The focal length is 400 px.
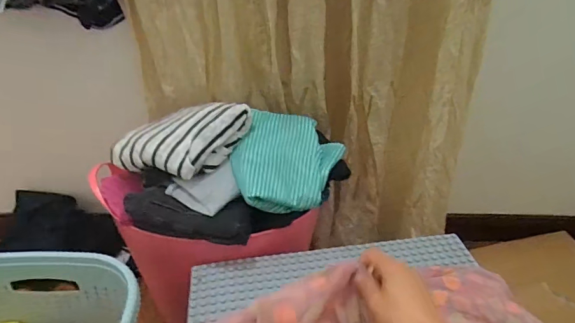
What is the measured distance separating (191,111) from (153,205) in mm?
193

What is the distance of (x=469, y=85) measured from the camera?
0.833 meters

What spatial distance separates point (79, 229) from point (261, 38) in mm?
790

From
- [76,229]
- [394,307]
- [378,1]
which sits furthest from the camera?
[76,229]

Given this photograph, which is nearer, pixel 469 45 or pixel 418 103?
pixel 469 45

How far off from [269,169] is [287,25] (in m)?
0.307

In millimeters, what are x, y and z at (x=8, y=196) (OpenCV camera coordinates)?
(-819, 104, 1161)

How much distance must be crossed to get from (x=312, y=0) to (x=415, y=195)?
50.6cm

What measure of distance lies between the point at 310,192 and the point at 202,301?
0.262 meters

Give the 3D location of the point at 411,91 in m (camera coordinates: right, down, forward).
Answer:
(0.280, -0.159, 0.894)

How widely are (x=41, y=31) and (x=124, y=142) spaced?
587 millimetres

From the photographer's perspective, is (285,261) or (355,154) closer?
(285,261)

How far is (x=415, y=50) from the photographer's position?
2.817 ft

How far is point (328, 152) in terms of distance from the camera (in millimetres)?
772

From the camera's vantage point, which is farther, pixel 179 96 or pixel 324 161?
pixel 179 96

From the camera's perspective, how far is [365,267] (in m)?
0.480

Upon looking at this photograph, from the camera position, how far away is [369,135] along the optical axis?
2.841 feet

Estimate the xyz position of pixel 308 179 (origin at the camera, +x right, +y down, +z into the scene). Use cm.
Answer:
(3.9, 3.3, 72.6)

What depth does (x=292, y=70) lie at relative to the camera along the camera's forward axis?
84.9 centimetres

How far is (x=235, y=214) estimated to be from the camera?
0.701 metres

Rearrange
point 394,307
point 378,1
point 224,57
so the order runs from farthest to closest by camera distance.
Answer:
1. point 224,57
2. point 378,1
3. point 394,307

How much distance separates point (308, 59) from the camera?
2.670 ft

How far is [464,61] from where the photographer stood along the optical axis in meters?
0.795
